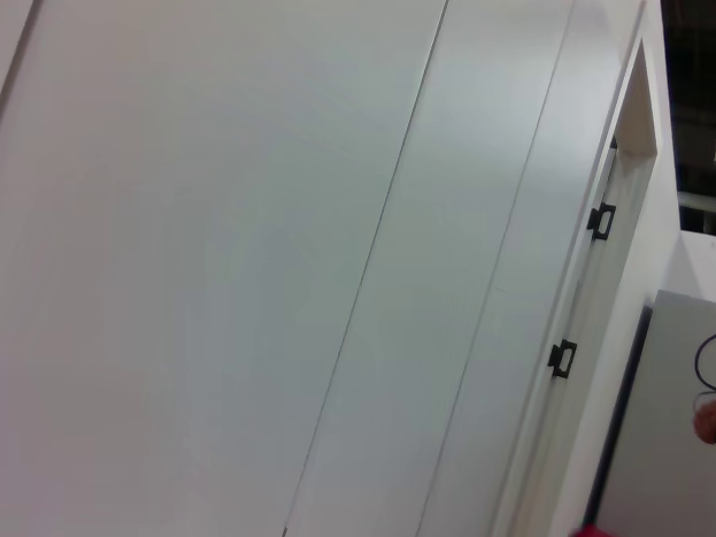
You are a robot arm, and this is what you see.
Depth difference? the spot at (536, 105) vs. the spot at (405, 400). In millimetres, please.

197 mm

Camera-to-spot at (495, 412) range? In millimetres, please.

1194 mm

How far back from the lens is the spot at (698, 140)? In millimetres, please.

5795 mm

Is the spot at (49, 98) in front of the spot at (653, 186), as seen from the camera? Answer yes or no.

yes

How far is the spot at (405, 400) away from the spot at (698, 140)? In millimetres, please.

5798 mm

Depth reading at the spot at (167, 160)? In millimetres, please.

410 mm

